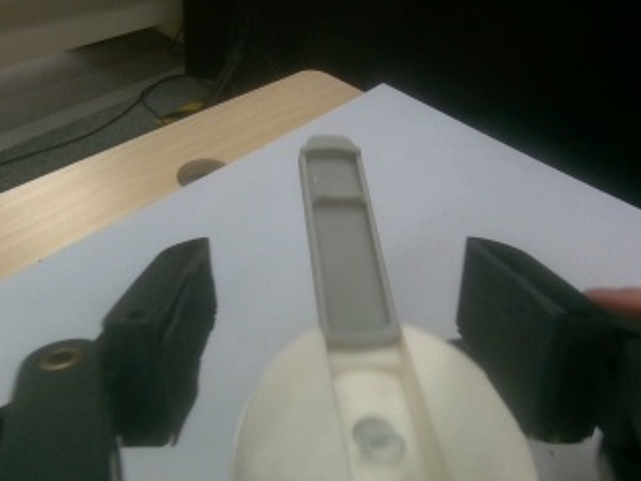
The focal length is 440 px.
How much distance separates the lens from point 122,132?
146.7 cm

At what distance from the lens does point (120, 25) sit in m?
1.449

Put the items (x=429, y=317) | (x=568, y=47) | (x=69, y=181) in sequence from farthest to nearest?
1. (x=568, y=47)
2. (x=69, y=181)
3. (x=429, y=317)

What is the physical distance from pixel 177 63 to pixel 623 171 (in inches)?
67.85

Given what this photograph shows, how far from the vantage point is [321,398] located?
120 mm

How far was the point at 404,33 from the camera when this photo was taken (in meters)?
0.743

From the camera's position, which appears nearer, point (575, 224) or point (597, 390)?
point (597, 390)

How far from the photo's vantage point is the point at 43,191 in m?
0.341

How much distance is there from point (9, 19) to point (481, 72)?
126.0cm

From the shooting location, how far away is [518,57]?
2.069 ft

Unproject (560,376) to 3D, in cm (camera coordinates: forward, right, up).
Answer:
(7.3, 3.8, -2.2)

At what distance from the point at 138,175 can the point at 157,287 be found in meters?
0.330

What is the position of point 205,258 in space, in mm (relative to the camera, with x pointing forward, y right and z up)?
(93, -25, -4)

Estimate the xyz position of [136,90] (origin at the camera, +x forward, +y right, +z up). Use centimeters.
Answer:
(165.2, -70.8, 57.8)

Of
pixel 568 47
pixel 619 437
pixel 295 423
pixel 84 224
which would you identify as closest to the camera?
pixel 619 437

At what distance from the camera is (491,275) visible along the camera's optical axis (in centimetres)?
9.1

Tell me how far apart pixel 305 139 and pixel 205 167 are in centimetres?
9.6

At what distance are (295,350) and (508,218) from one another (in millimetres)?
306

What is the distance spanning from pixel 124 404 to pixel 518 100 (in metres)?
0.704

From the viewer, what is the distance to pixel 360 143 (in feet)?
1.394

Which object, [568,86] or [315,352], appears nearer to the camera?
[315,352]

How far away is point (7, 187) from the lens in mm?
1215

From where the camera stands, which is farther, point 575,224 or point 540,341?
point 575,224
